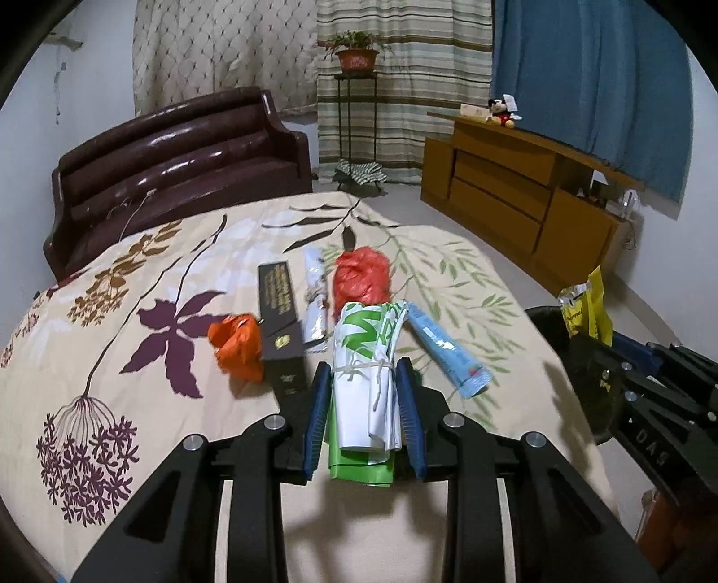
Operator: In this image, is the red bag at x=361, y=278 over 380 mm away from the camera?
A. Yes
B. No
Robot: B
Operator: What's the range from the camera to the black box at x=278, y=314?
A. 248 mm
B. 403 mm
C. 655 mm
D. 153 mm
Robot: D
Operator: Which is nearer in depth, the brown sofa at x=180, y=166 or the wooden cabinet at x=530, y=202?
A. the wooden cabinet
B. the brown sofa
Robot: A
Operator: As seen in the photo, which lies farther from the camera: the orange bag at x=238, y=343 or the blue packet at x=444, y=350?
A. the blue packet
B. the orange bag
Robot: A
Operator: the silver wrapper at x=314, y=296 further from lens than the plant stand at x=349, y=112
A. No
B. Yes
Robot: A
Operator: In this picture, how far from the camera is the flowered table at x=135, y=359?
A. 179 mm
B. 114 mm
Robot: A
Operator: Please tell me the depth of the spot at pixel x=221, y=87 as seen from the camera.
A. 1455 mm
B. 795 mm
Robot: A
